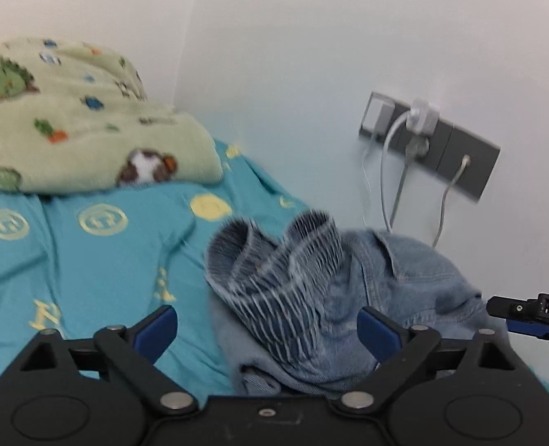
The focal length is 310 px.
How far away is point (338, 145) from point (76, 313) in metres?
0.516

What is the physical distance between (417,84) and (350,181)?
222 mm

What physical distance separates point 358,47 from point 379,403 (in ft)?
1.952

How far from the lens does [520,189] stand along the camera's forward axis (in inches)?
12.80

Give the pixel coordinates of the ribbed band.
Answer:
(277, 261)

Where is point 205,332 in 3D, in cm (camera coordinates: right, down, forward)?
(-6.4, 10.1, 26.5)

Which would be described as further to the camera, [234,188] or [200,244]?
[234,188]

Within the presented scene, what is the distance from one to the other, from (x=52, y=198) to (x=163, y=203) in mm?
196

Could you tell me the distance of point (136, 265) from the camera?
0.320 m

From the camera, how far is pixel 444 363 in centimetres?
7.8

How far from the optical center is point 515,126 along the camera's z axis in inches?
12.47

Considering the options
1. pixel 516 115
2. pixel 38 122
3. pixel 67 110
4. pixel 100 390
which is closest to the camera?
pixel 100 390

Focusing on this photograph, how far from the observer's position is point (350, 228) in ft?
1.876

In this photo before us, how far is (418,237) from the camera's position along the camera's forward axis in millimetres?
463

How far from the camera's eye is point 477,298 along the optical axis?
27.4cm

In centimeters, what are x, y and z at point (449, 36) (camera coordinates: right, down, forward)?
(28.0, -30.2, 36.1)

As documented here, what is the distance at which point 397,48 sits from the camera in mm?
440

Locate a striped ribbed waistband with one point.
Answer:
[287, 300]

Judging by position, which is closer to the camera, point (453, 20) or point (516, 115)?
point (516, 115)
